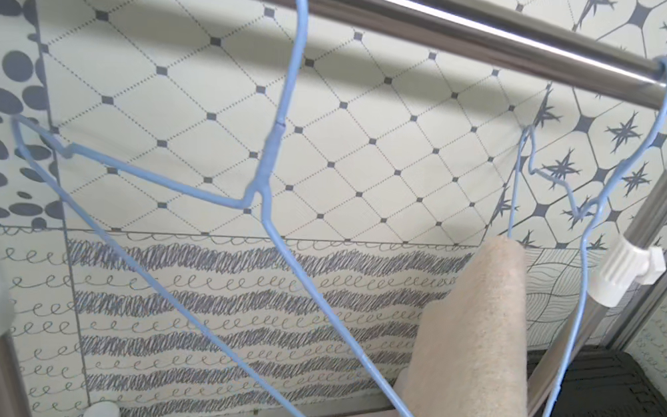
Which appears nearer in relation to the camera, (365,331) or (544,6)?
(544,6)

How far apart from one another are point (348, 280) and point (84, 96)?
28.3 centimetres

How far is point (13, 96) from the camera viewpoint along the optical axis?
37.3 cm

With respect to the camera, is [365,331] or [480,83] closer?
[480,83]

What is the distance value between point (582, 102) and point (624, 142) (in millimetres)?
99

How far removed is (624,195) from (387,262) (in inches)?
13.32

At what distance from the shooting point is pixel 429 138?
1.443 ft

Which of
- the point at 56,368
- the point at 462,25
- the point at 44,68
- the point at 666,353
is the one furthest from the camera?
the point at 666,353

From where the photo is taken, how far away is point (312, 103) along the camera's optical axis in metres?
0.404

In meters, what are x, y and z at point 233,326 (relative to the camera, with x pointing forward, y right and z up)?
(0.528, -0.104, -0.124)

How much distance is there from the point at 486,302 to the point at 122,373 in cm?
40.1

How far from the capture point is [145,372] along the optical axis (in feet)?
1.770

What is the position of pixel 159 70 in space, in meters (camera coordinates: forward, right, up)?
(0.375, -0.119, 0.093)

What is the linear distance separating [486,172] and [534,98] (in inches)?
3.45

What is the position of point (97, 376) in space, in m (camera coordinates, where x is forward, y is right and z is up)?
(0.530, -0.238, -0.168)

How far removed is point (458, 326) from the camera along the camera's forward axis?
0.378 meters

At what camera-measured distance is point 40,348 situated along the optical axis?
49.5 cm

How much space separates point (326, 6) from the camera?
16.8cm

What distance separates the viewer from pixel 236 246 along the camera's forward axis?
46.9 cm

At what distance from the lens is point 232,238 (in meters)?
0.465

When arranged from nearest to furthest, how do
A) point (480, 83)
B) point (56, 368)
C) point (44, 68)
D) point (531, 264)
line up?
point (44, 68) < point (480, 83) < point (56, 368) < point (531, 264)

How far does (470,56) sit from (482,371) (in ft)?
0.728

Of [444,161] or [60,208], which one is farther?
[444,161]
